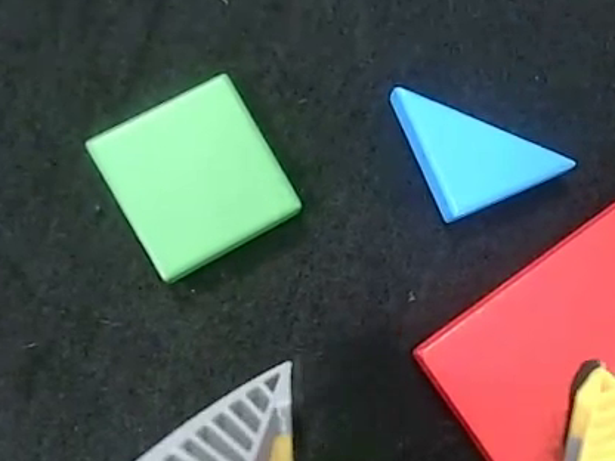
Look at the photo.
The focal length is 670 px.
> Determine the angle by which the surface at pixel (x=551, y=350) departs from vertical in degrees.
89 deg
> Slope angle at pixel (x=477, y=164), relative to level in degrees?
1 deg
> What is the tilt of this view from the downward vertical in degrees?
10 deg
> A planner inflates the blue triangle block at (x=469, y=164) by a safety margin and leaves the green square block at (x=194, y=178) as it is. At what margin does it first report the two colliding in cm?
3.0 centimetres
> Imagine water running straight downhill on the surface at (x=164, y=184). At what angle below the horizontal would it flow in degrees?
1 deg
